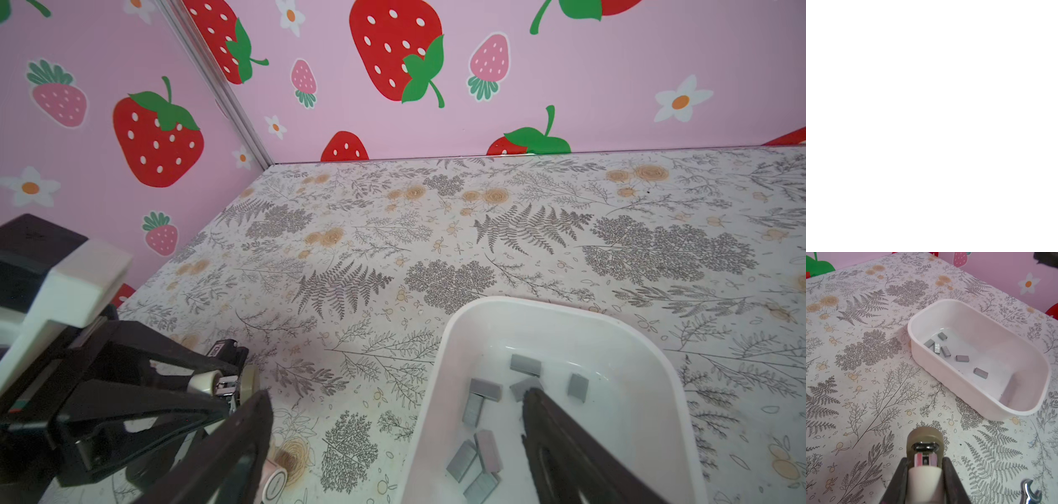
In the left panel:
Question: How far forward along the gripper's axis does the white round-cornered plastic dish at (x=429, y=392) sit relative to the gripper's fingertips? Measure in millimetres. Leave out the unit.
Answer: 88

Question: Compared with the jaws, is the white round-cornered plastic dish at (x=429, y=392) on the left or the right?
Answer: right

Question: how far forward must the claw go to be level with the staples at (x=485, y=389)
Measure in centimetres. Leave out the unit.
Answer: 11.9

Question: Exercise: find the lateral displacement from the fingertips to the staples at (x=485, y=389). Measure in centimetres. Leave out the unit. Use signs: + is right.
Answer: 8.5

